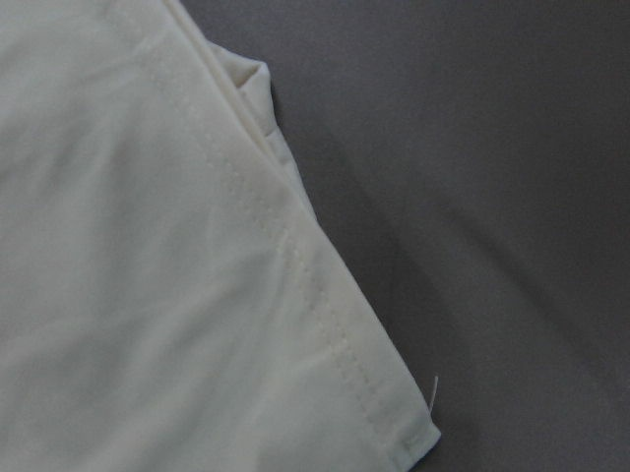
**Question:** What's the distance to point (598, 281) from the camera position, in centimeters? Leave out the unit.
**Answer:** 15.1

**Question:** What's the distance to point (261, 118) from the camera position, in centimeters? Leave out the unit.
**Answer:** 15.2

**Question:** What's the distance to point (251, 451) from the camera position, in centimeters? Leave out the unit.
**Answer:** 14.2

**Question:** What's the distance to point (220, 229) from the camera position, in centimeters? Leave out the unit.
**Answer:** 14.8

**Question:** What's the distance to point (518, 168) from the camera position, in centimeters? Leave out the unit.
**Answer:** 15.3

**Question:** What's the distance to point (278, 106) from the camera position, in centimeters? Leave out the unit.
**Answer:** 15.3

